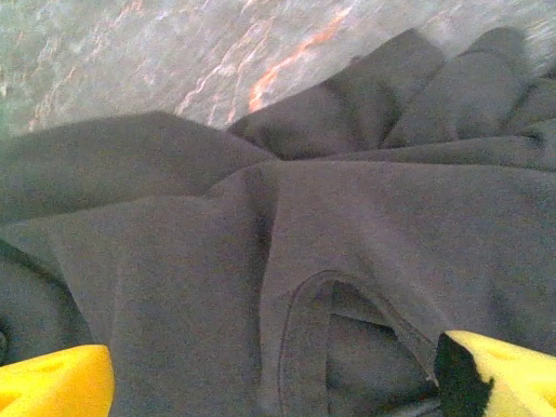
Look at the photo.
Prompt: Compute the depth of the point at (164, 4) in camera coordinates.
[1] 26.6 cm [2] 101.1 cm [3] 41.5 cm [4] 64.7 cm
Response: [1] 26.6 cm

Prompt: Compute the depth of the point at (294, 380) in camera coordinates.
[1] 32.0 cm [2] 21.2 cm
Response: [2] 21.2 cm

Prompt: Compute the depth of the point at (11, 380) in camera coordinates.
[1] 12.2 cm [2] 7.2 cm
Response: [2] 7.2 cm

